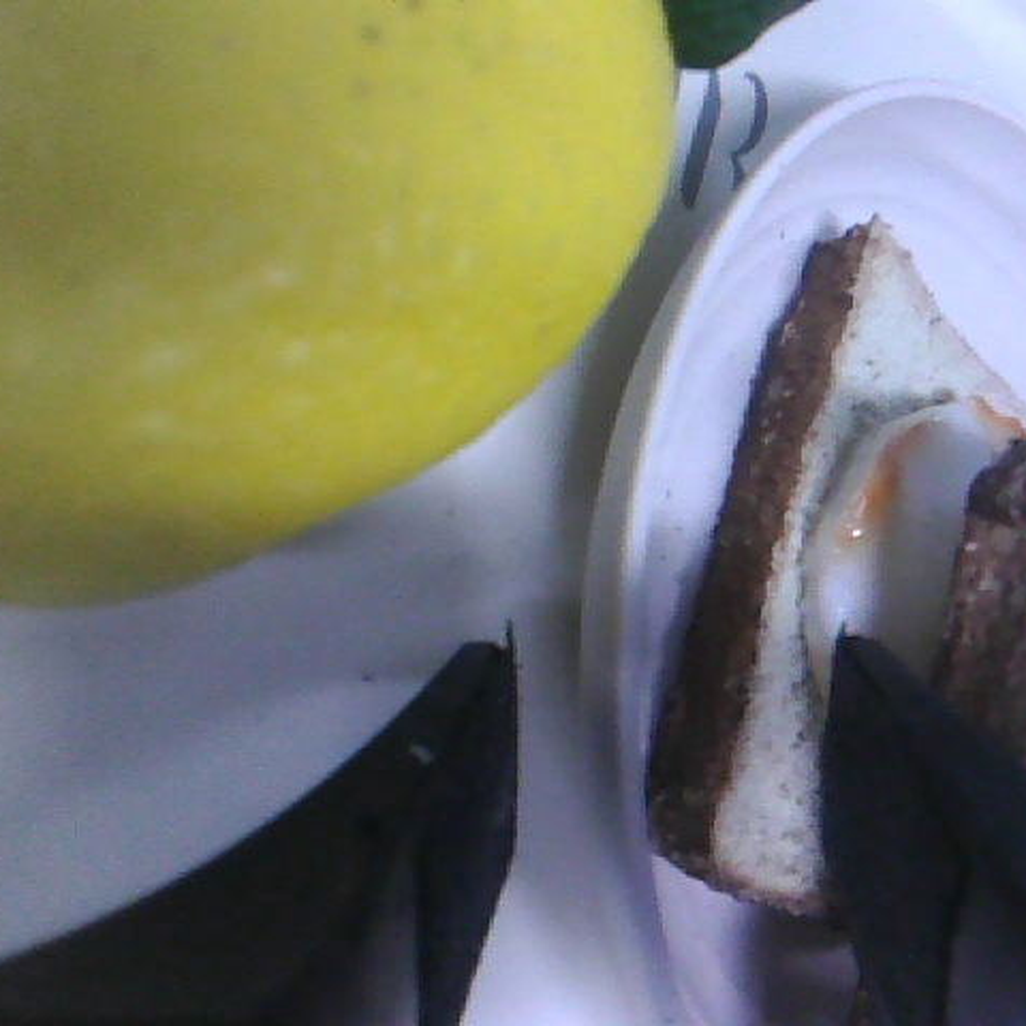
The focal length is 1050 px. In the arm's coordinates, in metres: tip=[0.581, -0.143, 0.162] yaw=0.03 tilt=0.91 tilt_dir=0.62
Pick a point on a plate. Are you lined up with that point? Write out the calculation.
Plate: at (1022, 261)
Spot straight below the gripper: (461, 730)
Offset right in the picture: about 0.147 m
Offset up in the picture: about 0.098 m
Picture right, in the arm's axes = (cos(yaw), sin(yaw)) = (cos(0.03), sin(0.03)) = (1.000, 0.030)
Picture up, in the arm's axes = (-sin(yaw), cos(yaw)) = (-0.030, 1.000)
Move = offset right * picture right + offset up * picture up = 0.147 * (1.000, 0.030) + 0.098 * (-0.030, 1.000) = (0.144, 0.102) m
New position = tip + move = (0.581, -0.143) + (0.144, 0.102) = (0.725, -0.041) m
Distance to move = sqrt(0.144^2 + 0.102^2) = 0.176 m
Lined up (within 0.02 m)? 0.176 >= 0.02, so no
